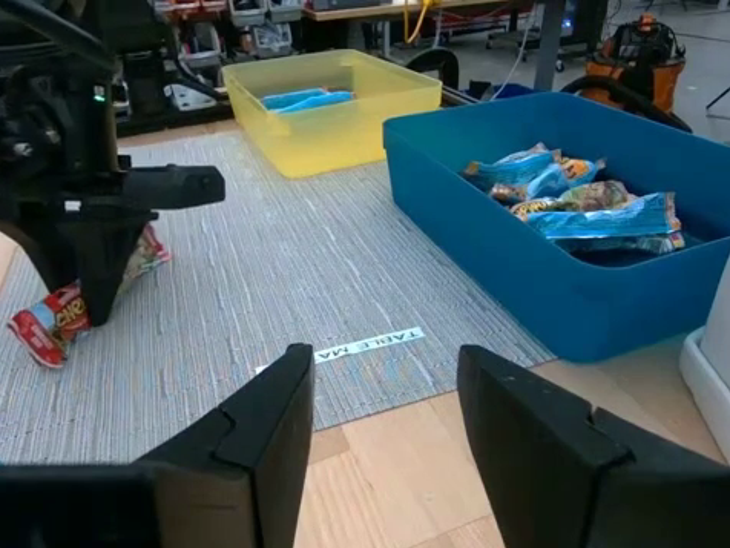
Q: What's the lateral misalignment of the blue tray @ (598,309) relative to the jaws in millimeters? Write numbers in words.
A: right by one hundred fourteen millimetres
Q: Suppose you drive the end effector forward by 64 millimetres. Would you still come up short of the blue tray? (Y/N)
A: Y
